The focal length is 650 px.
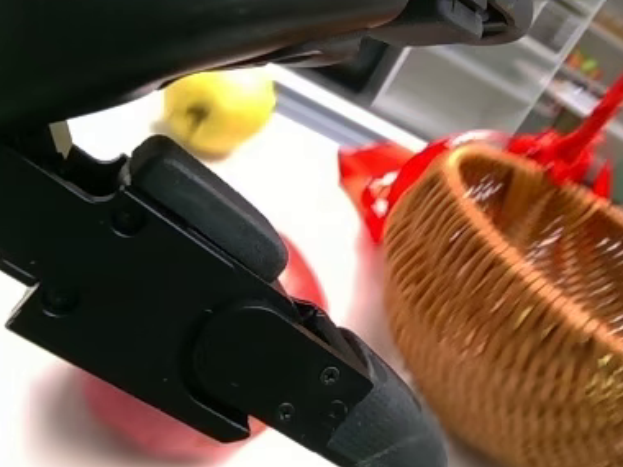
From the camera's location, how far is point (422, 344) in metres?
0.264

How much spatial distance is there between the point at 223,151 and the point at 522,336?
0.239 m

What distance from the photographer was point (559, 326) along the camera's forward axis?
0.215m

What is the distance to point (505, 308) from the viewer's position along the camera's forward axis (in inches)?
8.92

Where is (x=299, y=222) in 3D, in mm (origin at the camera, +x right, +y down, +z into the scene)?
(-6, -7, 391)

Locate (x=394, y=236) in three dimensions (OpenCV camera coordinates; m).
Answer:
(0.036, 0.001, 0.282)

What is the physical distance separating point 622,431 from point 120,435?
0.544 ft

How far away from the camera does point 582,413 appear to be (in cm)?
21.9

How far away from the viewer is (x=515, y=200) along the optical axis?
35.3 cm

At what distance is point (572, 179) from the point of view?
352mm

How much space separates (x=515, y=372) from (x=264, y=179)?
0.231 m

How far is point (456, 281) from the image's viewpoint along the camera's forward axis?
0.797 ft

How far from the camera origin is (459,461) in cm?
28.1

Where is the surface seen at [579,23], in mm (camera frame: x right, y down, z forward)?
(1654, -1300, 3761)

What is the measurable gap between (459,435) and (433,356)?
0.045m

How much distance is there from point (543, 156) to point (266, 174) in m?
0.174

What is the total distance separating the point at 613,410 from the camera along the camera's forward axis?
21.4 cm

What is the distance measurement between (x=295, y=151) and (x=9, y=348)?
28.4 centimetres
